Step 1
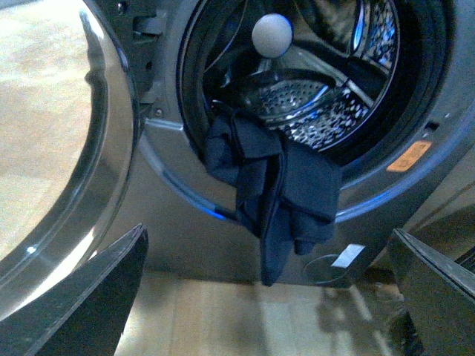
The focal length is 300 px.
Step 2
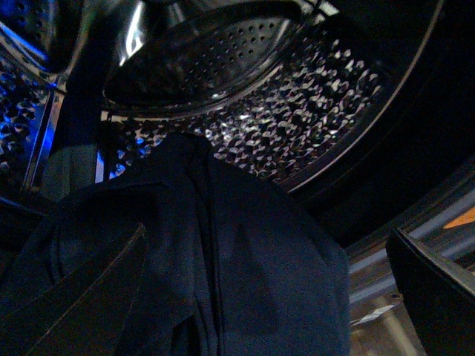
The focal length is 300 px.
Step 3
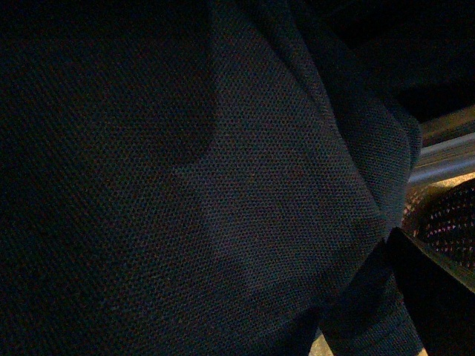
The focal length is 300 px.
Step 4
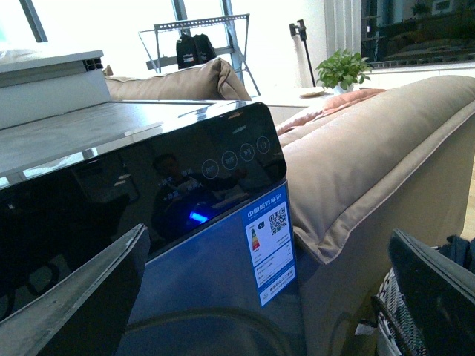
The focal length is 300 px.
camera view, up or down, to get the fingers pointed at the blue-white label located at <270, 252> down
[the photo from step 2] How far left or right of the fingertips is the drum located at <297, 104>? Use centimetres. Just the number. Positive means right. +8.9
